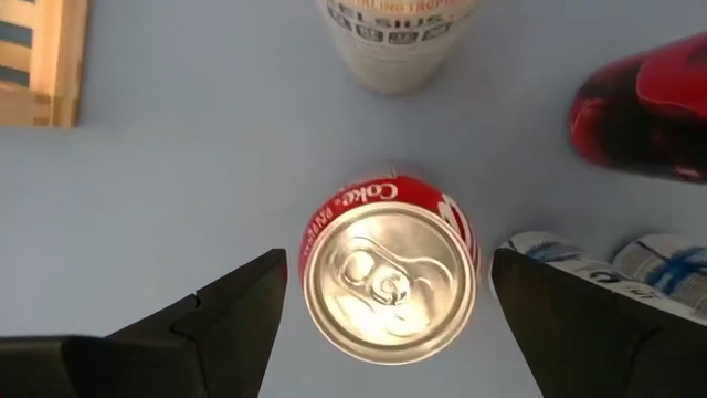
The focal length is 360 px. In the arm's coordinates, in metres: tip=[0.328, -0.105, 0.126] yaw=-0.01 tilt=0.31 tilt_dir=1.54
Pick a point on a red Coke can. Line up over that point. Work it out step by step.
Red Coke can: pixel (387, 281)
Going straight down, the gripper lands at: (389, 264)
Offset right in the picture ≈ -0.002 m
Offset up in the picture ≈ -0.005 m
Picture right, in the arm's axes = (cos(yaw), sin(yaw)) = (cos(-0.01), sin(-0.01)) = (1.000, -0.010)
Picture up, in the arm's axes = (-sin(yaw), cos(yaw)) = (0.010, 1.000)
Move = offset right × picture right + offset up × picture up = -0.002 × (1.000, -0.010) + (-0.005) × (0.010, 1.000) = (-0.002, -0.005) m
New position = tip + move = (0.328, -0.105) + (-0.002, -0.005) = (0.326, -0.110) m
Length of the move = √((-0.002)² + (-0.005)²) = 0.005 m
Lined up before moving (within 0.02 m)? 0.005 < 0.02, so yes
